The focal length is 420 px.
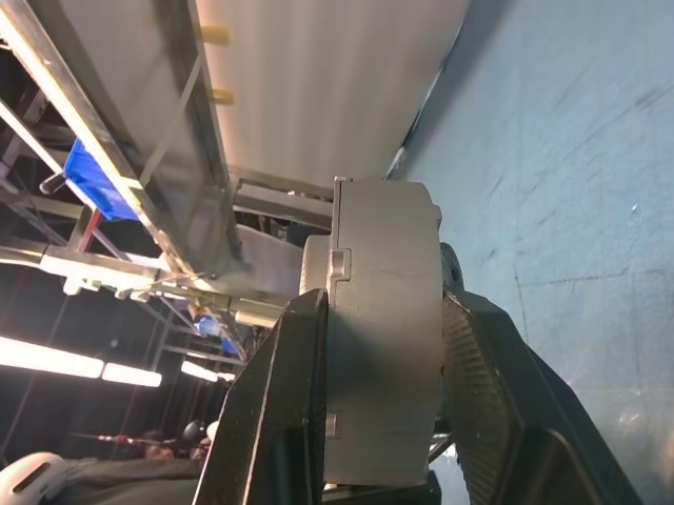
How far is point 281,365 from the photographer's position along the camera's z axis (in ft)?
0.229

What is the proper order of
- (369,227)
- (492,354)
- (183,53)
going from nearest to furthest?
(492,354) → (369,227) → (183,53)

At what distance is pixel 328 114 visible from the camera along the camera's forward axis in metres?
0.823

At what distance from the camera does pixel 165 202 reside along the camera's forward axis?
2.410 feet

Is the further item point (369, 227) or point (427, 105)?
point (427, 105)

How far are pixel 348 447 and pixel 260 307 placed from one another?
1.013 m

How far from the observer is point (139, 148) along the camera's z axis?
57.7cm

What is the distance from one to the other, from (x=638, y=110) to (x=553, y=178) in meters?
0.066

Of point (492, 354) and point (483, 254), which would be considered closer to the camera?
point (492, 354)

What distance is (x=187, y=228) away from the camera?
2.906 feet

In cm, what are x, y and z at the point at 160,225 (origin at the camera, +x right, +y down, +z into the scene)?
(-30.3, -5.1, 73.2)

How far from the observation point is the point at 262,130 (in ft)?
2.938

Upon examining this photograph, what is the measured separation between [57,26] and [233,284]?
29.54 inches

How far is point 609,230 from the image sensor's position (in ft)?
0.690

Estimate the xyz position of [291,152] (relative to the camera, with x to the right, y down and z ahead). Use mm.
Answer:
(-93, -231, 940)

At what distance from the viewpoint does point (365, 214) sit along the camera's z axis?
0.342 ft

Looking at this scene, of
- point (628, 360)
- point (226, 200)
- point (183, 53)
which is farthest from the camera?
point (226, 200)

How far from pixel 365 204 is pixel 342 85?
716 mm

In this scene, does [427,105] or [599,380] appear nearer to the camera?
[599,380]

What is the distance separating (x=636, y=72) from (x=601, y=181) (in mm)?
59

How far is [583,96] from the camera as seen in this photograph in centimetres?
25.7

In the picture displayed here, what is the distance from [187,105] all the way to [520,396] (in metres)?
0.792

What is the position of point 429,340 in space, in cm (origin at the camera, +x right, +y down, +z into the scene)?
(2.1, 1.8, 8.9)
